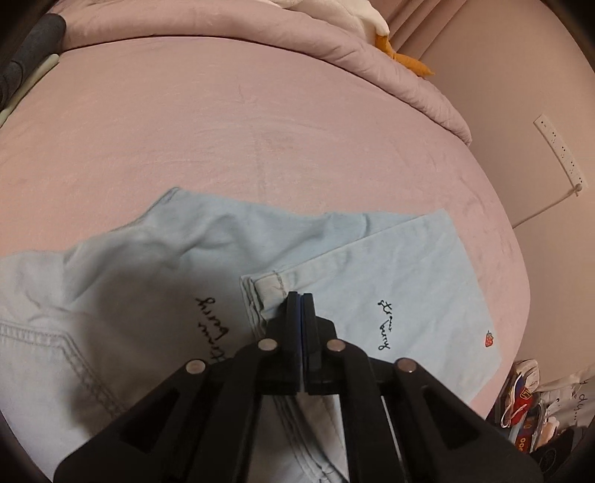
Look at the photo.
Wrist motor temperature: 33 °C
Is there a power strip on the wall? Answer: yes
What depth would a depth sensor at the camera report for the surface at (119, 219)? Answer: 95 mm.
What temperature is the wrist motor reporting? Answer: 33 °C
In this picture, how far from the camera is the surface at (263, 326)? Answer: 98 mm.
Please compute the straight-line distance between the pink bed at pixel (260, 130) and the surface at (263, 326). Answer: 153 mm.
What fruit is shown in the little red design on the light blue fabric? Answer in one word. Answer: strawberry
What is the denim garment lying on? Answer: a pink bed
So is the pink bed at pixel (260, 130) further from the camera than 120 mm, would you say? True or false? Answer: True.
